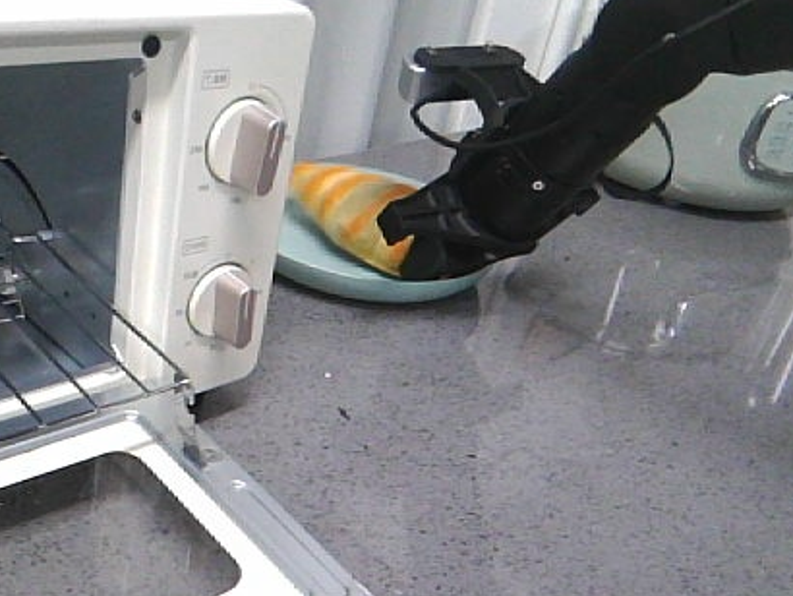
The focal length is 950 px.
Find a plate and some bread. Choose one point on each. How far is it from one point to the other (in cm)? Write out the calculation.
Plate: at (308, 260), depth: about 61.5 cm
Bread: at (343, 198), depth: about 66.4 cm
Offset in the image plane: about 5.7 cm
Depth offset = 66.4 - 61.5 = 4.9 cm
Distance = sqrt(offset in the image plane^2 + depth offset^2) = sqrt(5.7^2 + 4.9^2) = 7.5 cm
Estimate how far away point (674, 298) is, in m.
0.668
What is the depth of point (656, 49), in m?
0.452
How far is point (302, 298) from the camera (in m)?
0.612
